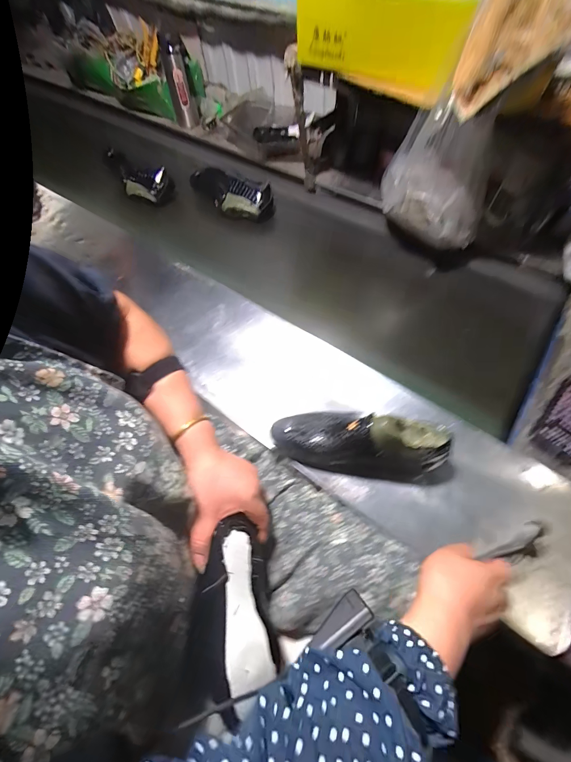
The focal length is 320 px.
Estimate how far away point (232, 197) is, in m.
0.84
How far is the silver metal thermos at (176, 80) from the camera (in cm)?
100.9
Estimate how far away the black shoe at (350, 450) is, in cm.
48.4
